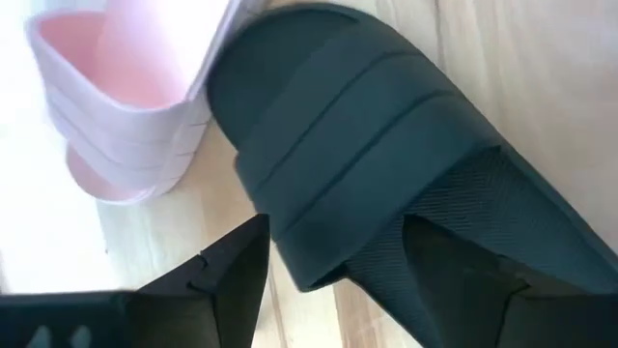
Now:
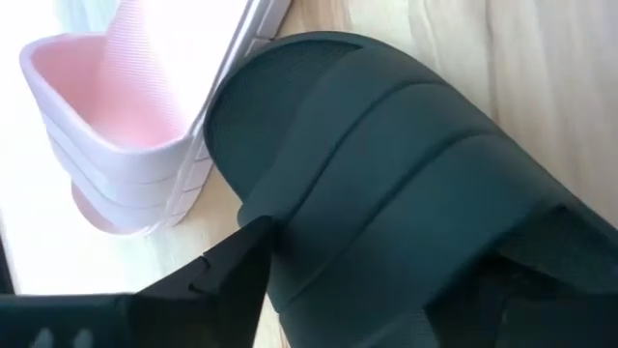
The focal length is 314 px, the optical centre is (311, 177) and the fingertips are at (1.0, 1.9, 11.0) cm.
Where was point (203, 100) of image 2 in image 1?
[199, 66]
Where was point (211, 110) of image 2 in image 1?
[212, 72]
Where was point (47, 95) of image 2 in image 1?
[52, 57]
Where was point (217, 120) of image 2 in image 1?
[219, 79]
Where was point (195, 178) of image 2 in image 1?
[189, 143]
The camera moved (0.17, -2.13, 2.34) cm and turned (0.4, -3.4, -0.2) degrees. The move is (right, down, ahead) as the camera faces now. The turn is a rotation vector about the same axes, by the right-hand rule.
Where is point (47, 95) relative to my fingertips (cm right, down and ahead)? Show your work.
Match in image 1: (52, 57)
Lens distortion: small
With the camera's turn undone = (52, 57) rotated by (-0.4, 3.4, 0.2) degrees = (83, 64)
Shift in x = 83 - 47 = 36 px
Pixels from centre = 83 - 311 = -228 px
Depth = (focal length * move right - pixels from centre * move ahead) / shift = (314 * 0.17 - (-228) * 2.34) / 36 = (53.38 - (-533.52)) / 36 = 586.9 / 36 = 16.3 cm
Right of the camera: about -13.9 cm
Down from the camera: about -4.3 cm
Offset = (right, down, depth) - fingertips = (-13.9, -4.3, 16.3) - (1.0, 1.9, 11.0) = (-14.9, -6.2, 5.3) cm
Between the fingers? no
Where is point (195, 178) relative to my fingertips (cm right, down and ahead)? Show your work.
Match in image 1: (189, 143)
Lens distortion: small
With the camera's turn undone = (189, 143) rotated by (-0.4, 3.4, 0.2) degrees = (210, 146)
Shift in y = 146 - 178 = -32 px
Pixels from centre = 146 - 177 = -31 px
Depth = (focal length * move down - pixels from centre * move ahead) / shift = (314 * (-2.13) - (-31) * 2.34) / (-32) = (-668.82 - (-72.54)) / (-32) = -596.28 / (-32) = 18.6 cm
Right of the camera = (x - centre x) * depth / focal length = (195 - 311) * 18.6 / 314 = -6.9 cm
Down from the camera = (y - centre y) * depth / focal length = (178 - 177) * 18.6 / 314 = 0.1 cm
Offset = (right, down, depth) - fingertips = (-6.9, 0.1, 18.6) - (1.0, 1.9, 11.0) = (-7.9, -1.8, 7.6) cm
Between the fingers? no
